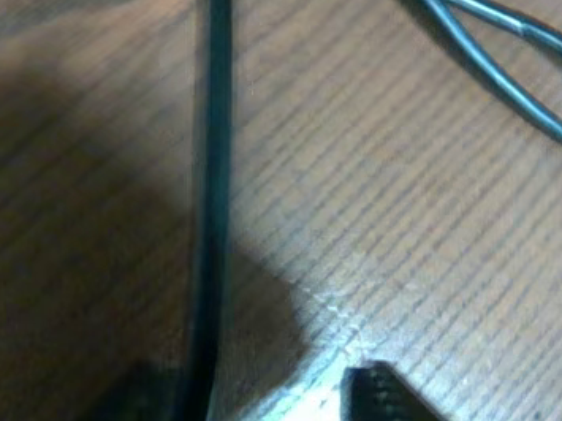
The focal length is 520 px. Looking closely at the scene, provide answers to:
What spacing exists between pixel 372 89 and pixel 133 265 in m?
0.064

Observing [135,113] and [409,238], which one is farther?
[409,238]

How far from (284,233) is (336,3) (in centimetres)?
5.2

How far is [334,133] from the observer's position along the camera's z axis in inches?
4.44

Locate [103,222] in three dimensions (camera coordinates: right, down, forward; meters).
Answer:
(-0.034, 0.002, 0.096)

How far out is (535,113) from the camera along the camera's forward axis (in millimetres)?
130

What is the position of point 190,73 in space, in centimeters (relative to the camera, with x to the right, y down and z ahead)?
(-1.8, -2.7, 10.2)

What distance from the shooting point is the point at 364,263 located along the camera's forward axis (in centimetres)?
11.5

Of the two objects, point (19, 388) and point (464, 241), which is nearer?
point (19, 388)

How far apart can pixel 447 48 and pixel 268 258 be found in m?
0.066

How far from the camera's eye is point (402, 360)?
11.8 cm

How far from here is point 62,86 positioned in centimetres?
9.4

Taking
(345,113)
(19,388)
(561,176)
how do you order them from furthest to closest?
1. (561,176)
2. (345,113)
3. (19,388)

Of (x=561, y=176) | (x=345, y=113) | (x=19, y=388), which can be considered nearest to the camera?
(x=19, y=388)

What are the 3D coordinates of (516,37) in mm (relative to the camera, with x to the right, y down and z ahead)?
(59, -44, 130)

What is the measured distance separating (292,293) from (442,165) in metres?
0.047

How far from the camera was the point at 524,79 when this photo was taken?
13.1 cm

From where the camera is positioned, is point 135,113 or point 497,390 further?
point 497,390

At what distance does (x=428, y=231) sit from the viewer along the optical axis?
4.76 inches

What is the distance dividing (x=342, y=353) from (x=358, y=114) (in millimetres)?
53

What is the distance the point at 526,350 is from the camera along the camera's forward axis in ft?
0.429

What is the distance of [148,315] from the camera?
9.9 cm
